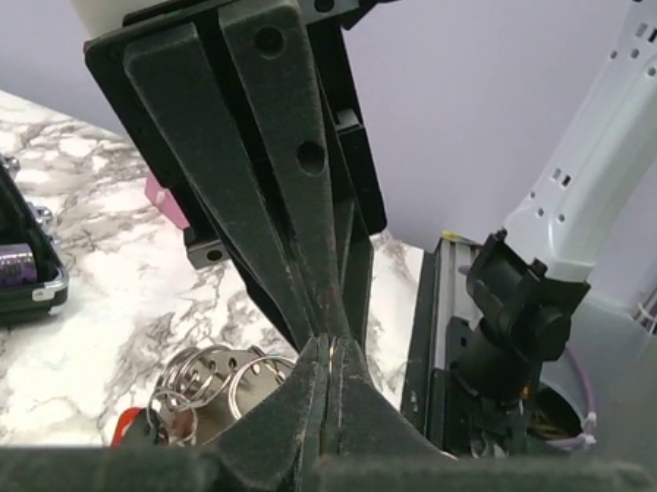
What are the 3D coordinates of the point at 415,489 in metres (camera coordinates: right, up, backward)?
(0.005, -0.014, -0.031)

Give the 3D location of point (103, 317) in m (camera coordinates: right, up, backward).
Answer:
(-0.177, -0.057, -0.459)

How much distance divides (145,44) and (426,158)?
2.017 ft

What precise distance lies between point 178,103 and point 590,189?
0.321m

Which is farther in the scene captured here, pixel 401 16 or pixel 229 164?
pixel 401 16

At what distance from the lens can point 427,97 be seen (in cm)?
70.4

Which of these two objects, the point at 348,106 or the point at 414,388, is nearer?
the point at 348,106

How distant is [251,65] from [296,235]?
4.7 centimetres

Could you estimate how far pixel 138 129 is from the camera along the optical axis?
0.174 m

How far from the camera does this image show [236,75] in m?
0.157

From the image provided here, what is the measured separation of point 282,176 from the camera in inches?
6.42

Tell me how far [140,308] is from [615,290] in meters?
0.606

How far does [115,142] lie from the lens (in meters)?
0.736

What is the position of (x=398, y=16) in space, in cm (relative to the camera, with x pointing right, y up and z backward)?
(8.1, 26.3, -67.3)

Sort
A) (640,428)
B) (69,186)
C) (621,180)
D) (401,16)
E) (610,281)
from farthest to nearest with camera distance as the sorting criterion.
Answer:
(610,281) > (401,16) > (69,186) > (640,428) > (621,180)

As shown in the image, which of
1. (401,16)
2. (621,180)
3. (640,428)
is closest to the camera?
(621,180)

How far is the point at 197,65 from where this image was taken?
0.499 ft

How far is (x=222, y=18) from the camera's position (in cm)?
14.9

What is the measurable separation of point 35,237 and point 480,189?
1.691ft

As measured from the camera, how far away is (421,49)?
2.237 ft

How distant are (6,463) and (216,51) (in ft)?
0.454

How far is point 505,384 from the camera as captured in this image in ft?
1.564

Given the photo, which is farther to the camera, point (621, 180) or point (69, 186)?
point (69, 186)
